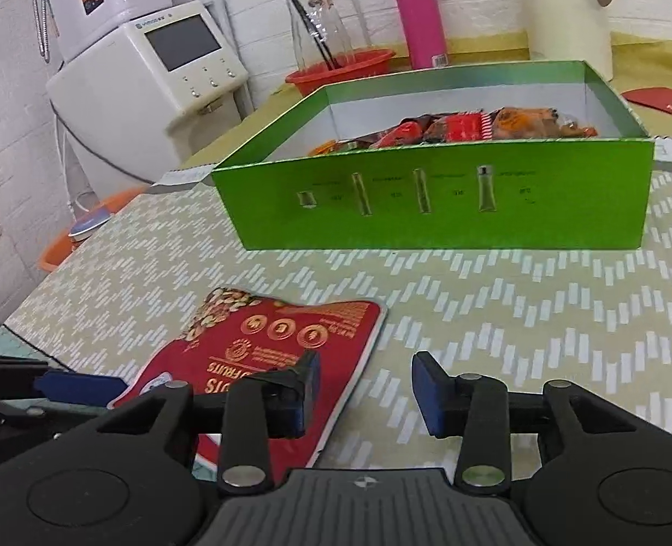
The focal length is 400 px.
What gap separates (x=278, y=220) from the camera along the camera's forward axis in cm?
27.9

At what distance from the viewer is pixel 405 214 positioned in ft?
0.779

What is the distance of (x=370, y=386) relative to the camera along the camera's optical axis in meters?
0.183

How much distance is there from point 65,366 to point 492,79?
45.5 centimetres

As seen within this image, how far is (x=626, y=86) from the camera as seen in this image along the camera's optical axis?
0.412 metres

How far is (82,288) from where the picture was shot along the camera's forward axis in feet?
1.182

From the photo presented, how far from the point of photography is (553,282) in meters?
0.195

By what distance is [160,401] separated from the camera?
0.274 feet

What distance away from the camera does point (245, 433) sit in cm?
7.1

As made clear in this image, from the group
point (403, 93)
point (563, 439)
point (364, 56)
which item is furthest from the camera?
point (364, 56)

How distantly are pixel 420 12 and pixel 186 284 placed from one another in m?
0.520

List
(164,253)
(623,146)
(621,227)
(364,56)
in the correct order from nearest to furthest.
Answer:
1. (623,146)
2. (621,227)
3. (164,253)
4. (364,56)

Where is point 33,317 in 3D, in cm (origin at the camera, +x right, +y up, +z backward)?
(-33.0, -5.1, -35.0)

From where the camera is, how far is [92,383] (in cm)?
20.1

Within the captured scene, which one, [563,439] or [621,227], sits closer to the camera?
[563,439]

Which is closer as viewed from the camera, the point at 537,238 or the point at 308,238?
the point at 537,238

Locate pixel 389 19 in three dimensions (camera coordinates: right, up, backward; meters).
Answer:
(0.089, 0.453, -0.625)

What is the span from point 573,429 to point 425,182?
0.569 ft

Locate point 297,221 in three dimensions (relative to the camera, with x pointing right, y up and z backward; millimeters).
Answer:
(-26, 34, -274)

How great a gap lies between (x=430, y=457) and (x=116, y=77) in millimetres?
820

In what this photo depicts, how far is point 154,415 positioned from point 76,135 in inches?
39.73

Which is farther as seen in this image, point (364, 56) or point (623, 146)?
point (364, 56)

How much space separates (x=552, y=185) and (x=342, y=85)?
11.35 inches
